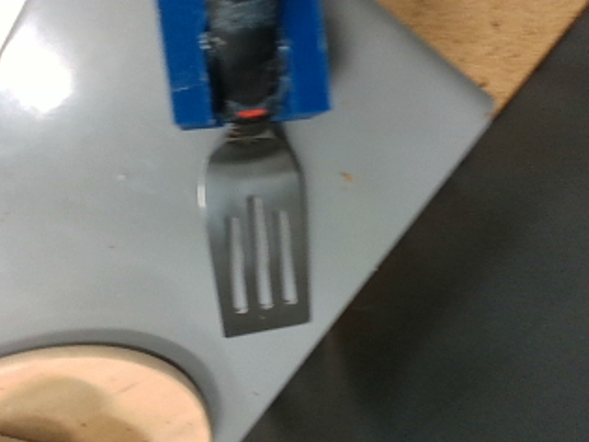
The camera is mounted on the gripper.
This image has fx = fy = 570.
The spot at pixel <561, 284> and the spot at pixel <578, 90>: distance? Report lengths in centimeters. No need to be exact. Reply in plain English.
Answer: The actual distance between the spot at pixel <561, 284> and the spot at pixel <578, 90> is close to 17 centimeters.
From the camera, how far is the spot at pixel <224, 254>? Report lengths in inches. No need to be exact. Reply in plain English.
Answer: The spot at pixel <224, 254> has a depth from the camera of 10 inches.
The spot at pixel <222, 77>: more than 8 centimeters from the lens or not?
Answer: Yes
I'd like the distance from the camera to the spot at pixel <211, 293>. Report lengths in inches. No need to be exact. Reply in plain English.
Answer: In this image, the depth of the spot at pixel <211, 293> is roughly 10 inches.
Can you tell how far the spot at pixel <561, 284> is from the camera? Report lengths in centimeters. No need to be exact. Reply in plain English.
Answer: The estimated depth of the spot at pixel <561, 284> from the camera is 37 centimeters.
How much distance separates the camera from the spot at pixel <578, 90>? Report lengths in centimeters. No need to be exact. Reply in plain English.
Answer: The spot at pixel <578, 90> sits 44 centimeters from the camera.
